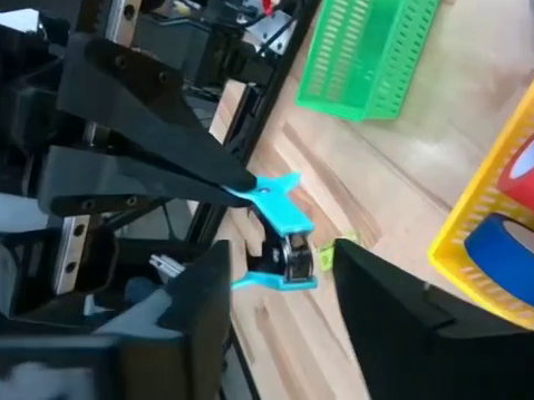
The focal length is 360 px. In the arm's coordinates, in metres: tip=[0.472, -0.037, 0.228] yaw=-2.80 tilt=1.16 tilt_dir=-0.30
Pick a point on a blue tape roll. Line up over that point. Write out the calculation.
Blue tape roll: pixel (514, 255)
Going straight down, the gripper lands at: (290, 261)
Error right in the image ≈ -0.022 m (as if seen from straight overhead; perspective puts the point's pixel right of the landing spot)
Error up in the image ≈ 0.009 m
Image right, in the arm's axes = (cos(yaw), sin(yaw)) = (cos(-2.80), sin(-2.80)) = (-0.942, -0.335)
Image up, in the arm's axes = (-sin(yaw), cos(yaw)) = (0.335, -0.942)
Move = error right × image right + error up × image up = -0.022 × (-0.942, -0.335) + 0.009 × (0.335, -0.942) = (0.024, -0.001) m
Target = tip + move = (0.472, -0.037) + (0.024, -0.001) = (0.496, -0.038) m
Length of the move = √(0.024² + (-0.001)²) = 0.024 m
Lined up already (within 0.02 m)? 0.024 ≥ 0.02, so no
